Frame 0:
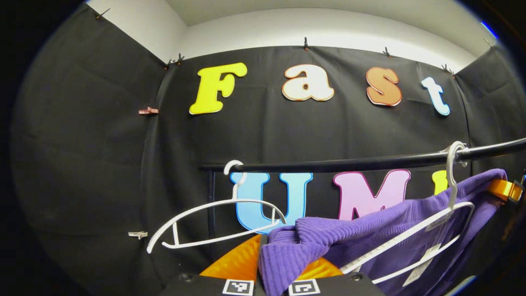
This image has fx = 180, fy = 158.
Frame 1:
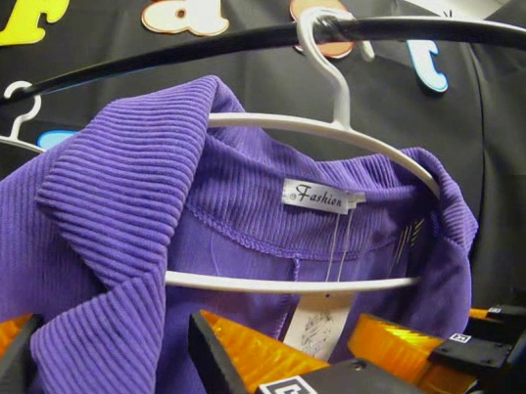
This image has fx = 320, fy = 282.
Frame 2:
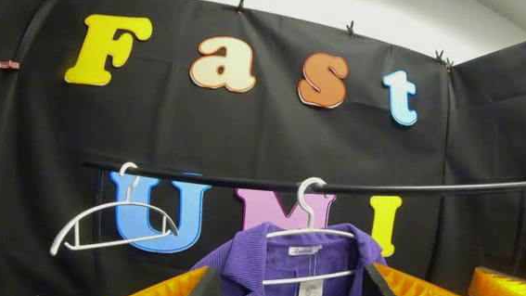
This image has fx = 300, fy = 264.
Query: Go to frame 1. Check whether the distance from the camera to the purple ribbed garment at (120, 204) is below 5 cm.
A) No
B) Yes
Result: A) No
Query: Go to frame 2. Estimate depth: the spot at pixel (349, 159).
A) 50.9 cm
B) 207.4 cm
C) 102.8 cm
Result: C) 102.8 cm
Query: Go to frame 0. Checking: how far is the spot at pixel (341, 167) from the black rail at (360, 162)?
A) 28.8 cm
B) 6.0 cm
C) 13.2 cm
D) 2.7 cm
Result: D) 2.7 cm
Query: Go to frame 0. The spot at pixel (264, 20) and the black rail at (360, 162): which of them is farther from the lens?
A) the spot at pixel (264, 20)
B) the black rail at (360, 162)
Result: A) the spot at pixel (264, 20)
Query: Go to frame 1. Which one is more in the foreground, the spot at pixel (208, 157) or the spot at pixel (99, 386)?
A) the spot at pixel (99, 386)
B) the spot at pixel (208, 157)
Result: A) the spot at pixel (99, 386)
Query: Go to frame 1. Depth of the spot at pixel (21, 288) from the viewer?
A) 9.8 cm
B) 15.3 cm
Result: A) 9.8 cm
